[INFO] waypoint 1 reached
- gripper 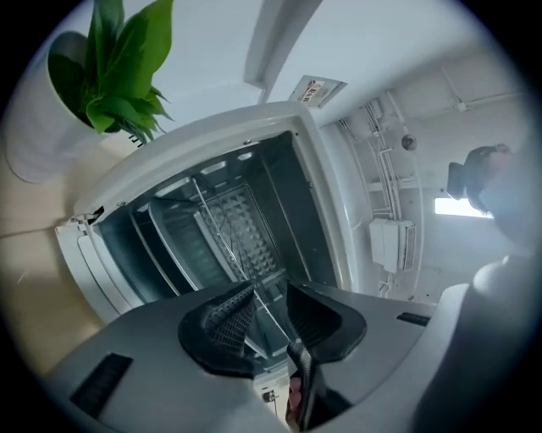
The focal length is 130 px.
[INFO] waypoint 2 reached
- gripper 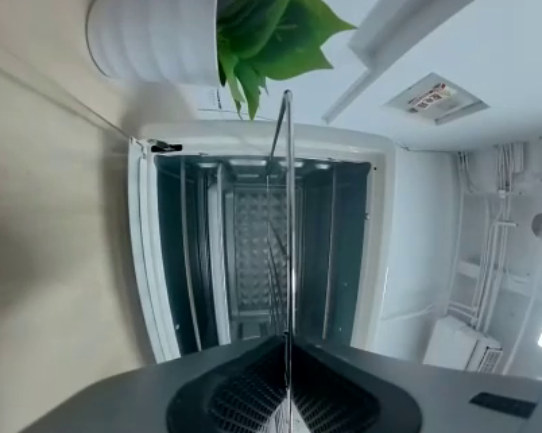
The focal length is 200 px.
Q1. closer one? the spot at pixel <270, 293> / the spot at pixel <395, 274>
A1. the spot at pixel <270, 293>

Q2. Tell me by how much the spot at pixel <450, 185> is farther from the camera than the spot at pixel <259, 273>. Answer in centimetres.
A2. 124.9 cm

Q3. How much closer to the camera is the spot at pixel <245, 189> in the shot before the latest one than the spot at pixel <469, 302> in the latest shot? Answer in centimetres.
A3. 112.4 cm

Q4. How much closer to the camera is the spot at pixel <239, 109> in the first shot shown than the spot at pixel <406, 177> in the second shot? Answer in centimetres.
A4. 160.1 cm

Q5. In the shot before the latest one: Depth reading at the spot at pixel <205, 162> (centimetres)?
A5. 10.1 cm

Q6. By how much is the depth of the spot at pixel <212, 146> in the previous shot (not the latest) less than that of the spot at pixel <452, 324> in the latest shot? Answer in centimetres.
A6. 138.3 cm

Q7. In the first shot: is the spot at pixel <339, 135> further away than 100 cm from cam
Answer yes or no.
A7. yes

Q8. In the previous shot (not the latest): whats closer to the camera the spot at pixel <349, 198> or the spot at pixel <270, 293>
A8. the spot at pixel <270, 293>

